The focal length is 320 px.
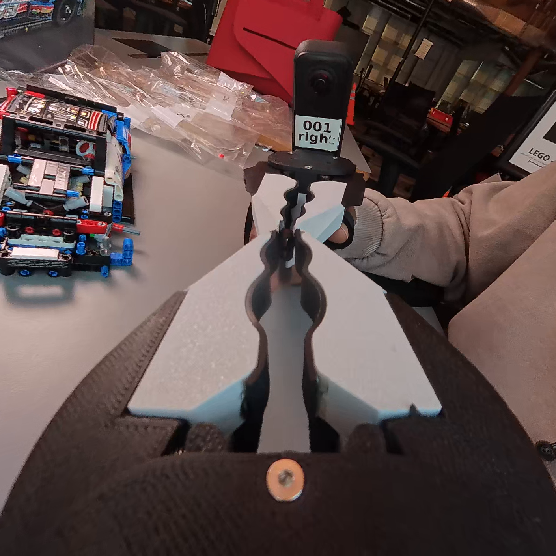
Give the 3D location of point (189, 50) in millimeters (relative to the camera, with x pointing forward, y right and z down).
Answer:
(1119, -319, -830)

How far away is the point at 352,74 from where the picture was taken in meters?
0.23

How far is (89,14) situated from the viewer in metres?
0.51

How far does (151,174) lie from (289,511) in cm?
42.8

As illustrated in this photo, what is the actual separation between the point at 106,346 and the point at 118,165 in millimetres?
185

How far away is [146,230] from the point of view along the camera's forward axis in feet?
1.04

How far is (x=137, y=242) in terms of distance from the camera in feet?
0.98

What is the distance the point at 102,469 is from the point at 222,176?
18.13 inches

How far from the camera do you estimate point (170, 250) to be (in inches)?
12.14

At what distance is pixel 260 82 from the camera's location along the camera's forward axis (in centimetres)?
90.6

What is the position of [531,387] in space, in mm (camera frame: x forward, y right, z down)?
(245, 197, 84)

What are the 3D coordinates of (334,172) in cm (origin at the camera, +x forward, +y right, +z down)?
(24.2, 4.4, -8.4)

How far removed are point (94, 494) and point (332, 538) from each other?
0.04m

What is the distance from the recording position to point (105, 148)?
28.7 centimetres

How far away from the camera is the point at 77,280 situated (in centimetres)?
24.4

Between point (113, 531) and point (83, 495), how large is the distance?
1.1 centimetres

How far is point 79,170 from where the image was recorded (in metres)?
0.27
